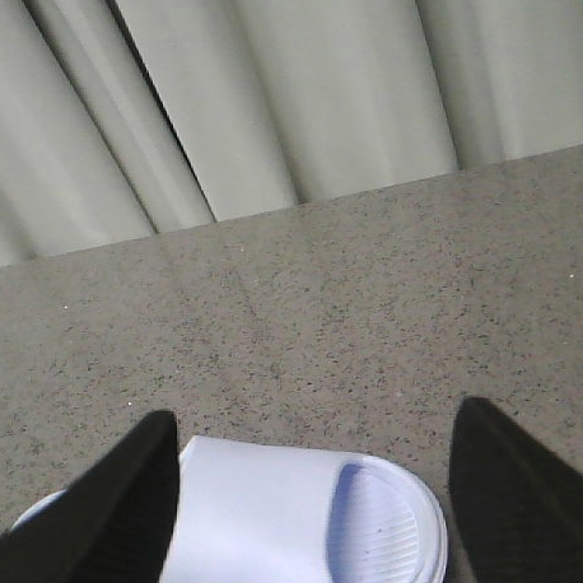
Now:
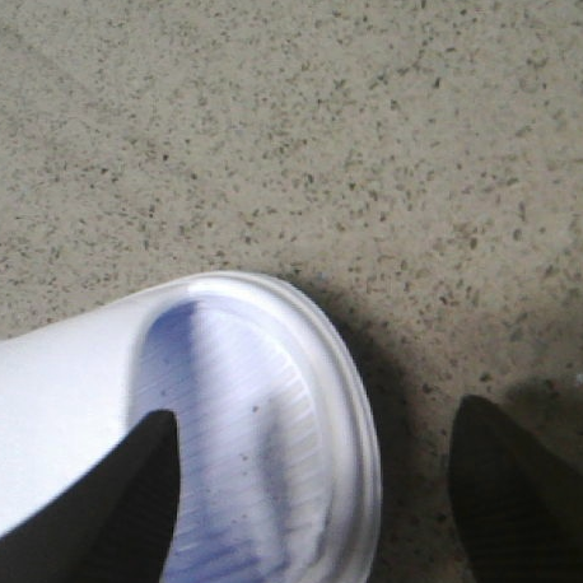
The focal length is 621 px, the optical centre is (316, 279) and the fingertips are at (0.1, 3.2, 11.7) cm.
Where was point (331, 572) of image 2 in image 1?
out of view
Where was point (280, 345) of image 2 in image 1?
[406, 500]
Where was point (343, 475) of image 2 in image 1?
[427, 564]
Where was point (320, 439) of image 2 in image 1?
[417, 548]
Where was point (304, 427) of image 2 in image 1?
[410, 541]
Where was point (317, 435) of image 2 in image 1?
[416, 546]
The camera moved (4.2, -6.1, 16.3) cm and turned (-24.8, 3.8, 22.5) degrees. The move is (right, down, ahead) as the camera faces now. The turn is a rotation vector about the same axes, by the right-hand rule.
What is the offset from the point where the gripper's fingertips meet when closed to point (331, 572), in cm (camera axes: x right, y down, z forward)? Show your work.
Match in image 1: out of view, so can't triangulate
Estimated depth ≈ 11.9 cm
Right of the camera = (x − centre x) × depth / focal length = (331 − 316) × 11.9 / 621 = 0.3 cm
Down from the camera = (y − centre y) × depth / focal length = (572 − 279) × 11.9 / 621 = 5.6 cm
From the fingertips = (right, down, depth) − fingertips = (0.3, 5.6, 11.9) − (0.1, 3.2, 11.7) = (0.2, 2.4, 0.2) cm
Between the fingers? no
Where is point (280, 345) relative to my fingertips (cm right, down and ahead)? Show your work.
Match in image 1: (406, 500)
Lens distortion: small
Corrected for the turn = (406, 500) rotated by (24.8, -3.8, -22.5) degrees = (384, 188)
Parallax in y = 188 − 345 = -157 px
Pixels from centre = 188 − 279 = -91 px
Depth = (focal length × move down − pixels from centre × move ahead) / parallax = (621 × (-6.1) − (-91) × 16.3) / (-157) = (-3788.1 − (-1483.3)) / (-157) = -2304.8 / (-157) = 14.7 cm
Right of the camera = (x − centre x) × depth / focal length = (280 − 316) × 14.7 / 621 = -0.9 cm
Down from the camera = (y − centre y) × depth / focal length = (345 − 279) × 14.7 / 621 = 1.6 cm
From the fingertips = (right, down, depth) − fingertips = (-0.9, 1.6, 14.7) − (0.1, 3.2, 11.7) = (-1.0, -1.6, 3.0) cm
Between the fingers? no
